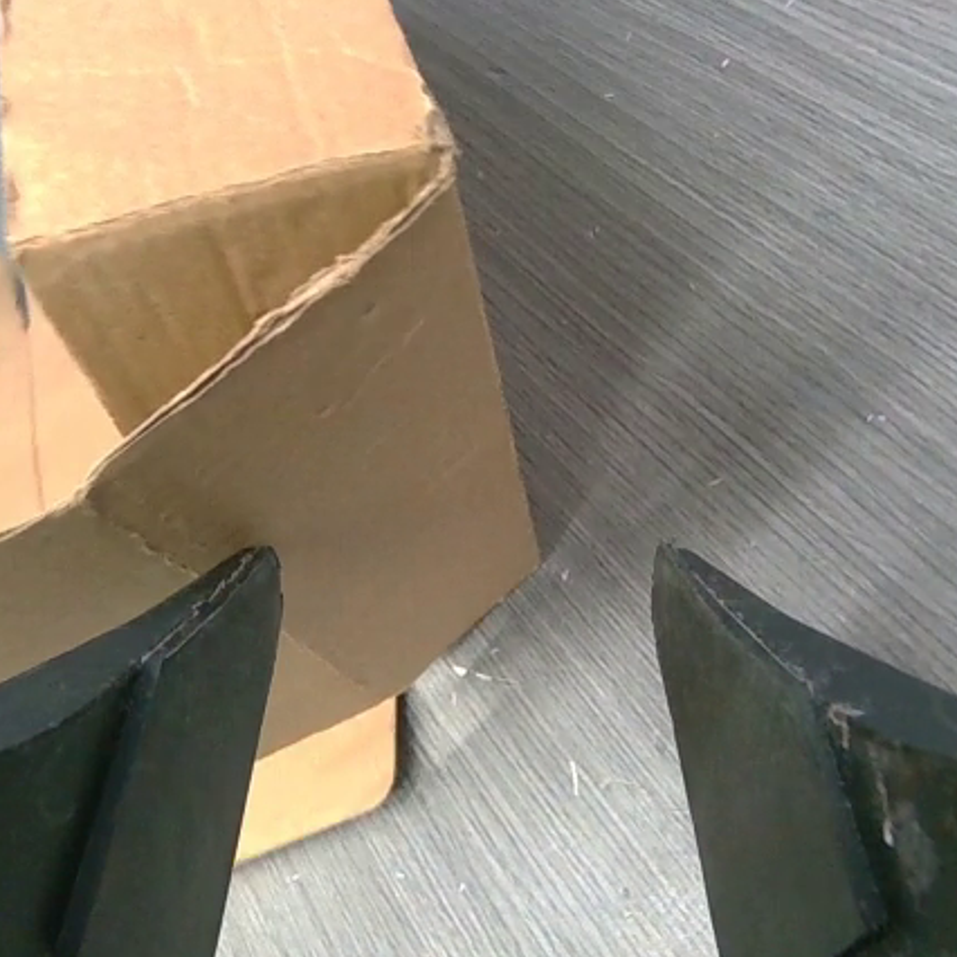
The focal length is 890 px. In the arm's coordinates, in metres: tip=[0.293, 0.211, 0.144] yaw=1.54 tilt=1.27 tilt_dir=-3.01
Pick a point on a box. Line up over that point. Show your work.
Box: pixel (196, 180)
Going straight down, the gripper lands at: (673, 653)
Gap right in the picture ≈ -0.006 m
Gap up in the picture ≈ 0.040 m
Picture right, in the arm's axes = (cos(yaw), sin(yaw)) = (cos(1.54), sin(1.54)) = (0.031, 1.000)
Picture up, in the arm's axes = (-sin(yaw), cos(yaw)) = (-1.000, 0.031)
Move = gap right · picture right + gap up · picture up = -0.006 · (0.031, 1.000) + 0.040 · (-1.000, 0.031) = (-0.040, -0.005) m
Target = tip + move = (0.293, 0.211) + (-0.040, -0.005) = (0.253, 0.206) m
Length of the move = √((-0.040)² + (-0.005)²) = 0.040 m
Lined up before the move (within 0.02 m)? 0.040 ≥ 0.02, so no
